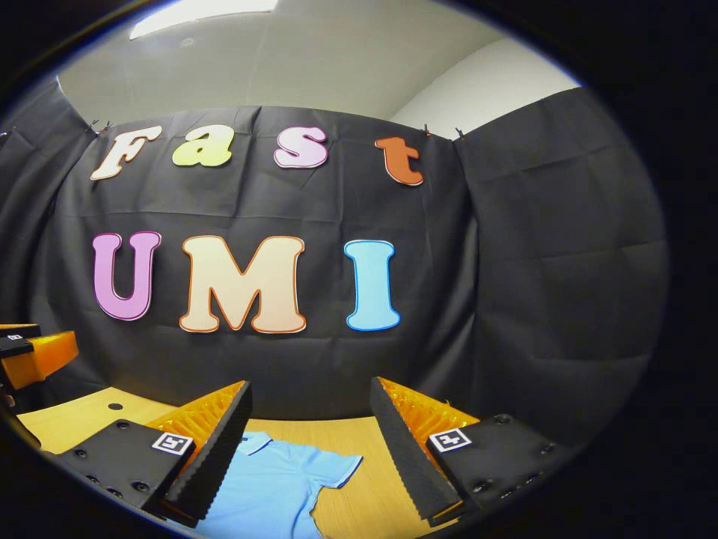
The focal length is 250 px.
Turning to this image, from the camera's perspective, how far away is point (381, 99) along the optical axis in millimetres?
1828

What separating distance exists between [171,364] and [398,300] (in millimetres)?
722

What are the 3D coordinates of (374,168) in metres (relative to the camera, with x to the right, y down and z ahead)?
(0.074, -0.438, 0.844)

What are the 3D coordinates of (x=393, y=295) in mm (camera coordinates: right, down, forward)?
(109, 89, 732)

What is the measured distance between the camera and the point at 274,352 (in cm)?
57.9

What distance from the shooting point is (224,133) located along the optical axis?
0.643m

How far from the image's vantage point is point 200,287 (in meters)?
0.536

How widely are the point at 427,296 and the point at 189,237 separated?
30.10 inches

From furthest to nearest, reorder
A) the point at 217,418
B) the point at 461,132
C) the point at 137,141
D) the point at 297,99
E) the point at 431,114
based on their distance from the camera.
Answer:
the point at 297,99
the point at 431,114
the point at 461,132
the point at 137,141
the point at 217,418

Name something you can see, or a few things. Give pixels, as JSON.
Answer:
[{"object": "wooden table", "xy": [81, 419]}]

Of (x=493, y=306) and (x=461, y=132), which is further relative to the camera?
(x=461, y=132)

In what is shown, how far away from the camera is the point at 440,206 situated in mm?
897

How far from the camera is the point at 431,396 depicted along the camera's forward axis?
2.390 ft

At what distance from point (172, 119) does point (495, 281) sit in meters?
1.452

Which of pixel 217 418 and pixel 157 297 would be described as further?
pixel 157 297

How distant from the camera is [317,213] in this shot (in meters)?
0.721

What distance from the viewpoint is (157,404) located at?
1.405 ft

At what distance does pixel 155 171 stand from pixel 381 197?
0.804 m
